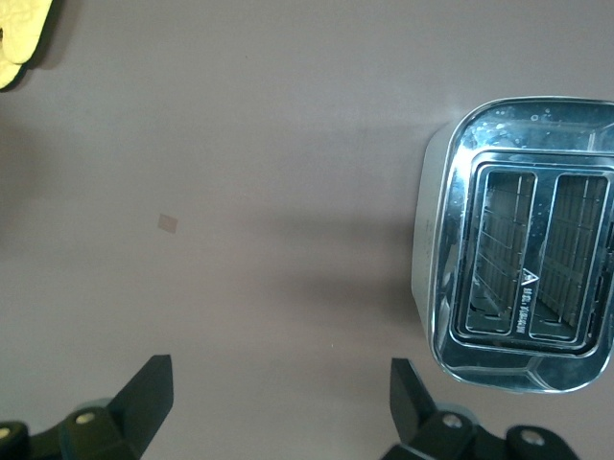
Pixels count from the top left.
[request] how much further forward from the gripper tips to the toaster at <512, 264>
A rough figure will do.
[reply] 16cm
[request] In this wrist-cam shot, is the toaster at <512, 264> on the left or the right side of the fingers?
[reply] right
